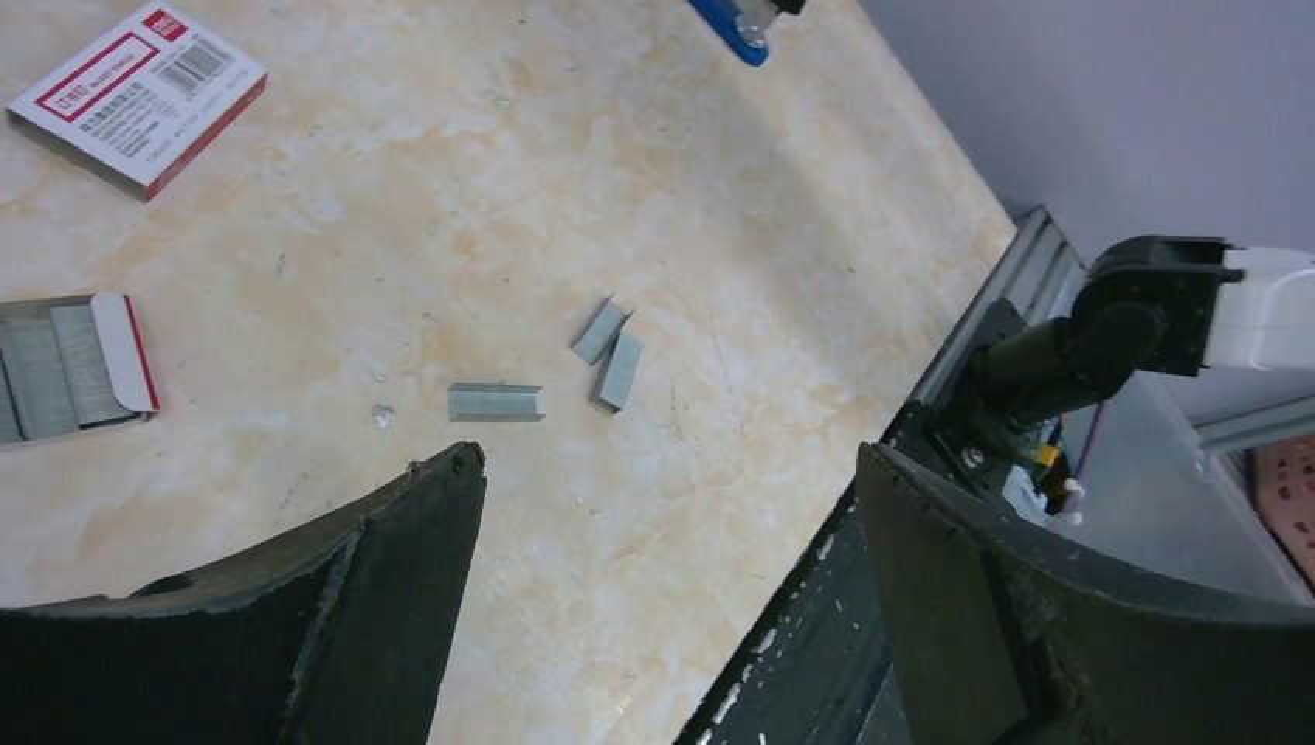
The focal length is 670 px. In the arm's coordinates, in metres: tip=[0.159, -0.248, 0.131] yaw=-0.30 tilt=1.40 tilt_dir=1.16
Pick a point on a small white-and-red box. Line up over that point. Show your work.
Small white-and-red box: pixel (152, 89)
Spot straight below the gripper: (488, 563)
Offset right in the picture ≈ -0.142 m
Offset up in the picture ≈ 0.135 m
Picture right, in the arm's axes = (cos(yaw), sin(yaw)) = (cos(-0.30), sin(-0.30)) = (0.955, -0.296)
Picture up, in the arm's axes = (-sin(yaw), cos(yaw)) = (0.296, 0.955)
Move = offset right × picture right + offset up × picture up = -0.142 × (0.955, -0.296) + 0.135 × (0.296, 0.955) = (-0.096, 0.171) m
New position = tip + move = (0.159, -0.248) + (-0.096, 0.171) = (0.063, -0.077) m
Length of the move = √((-0.096)² + 0.171²) = 0.196 m
Already lined up (within 0.02 m)? 0.196 ≥ 0.02, so no
